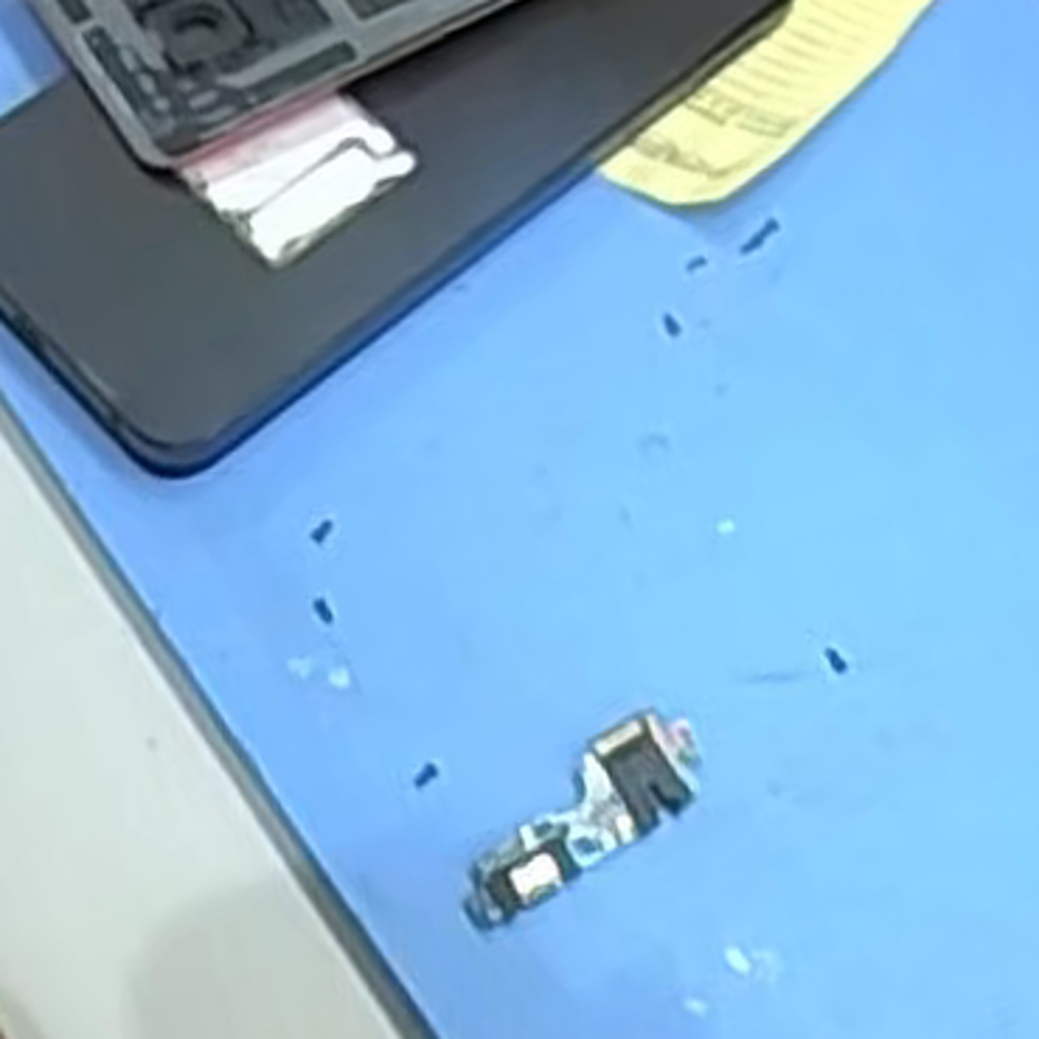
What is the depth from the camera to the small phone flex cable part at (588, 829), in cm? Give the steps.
Edges: (467, 891), (695, 744)
Real size across the line of sight ≈ 4.2 cm
Size in the image = √((695 − 467)² + (891 − 744)²) = 271 px
Focal length ≈ 2070 px
Depth = focal length × real size ÷ size in the image = 2070 × 4.2 ÷ 271 = 32.1 cm
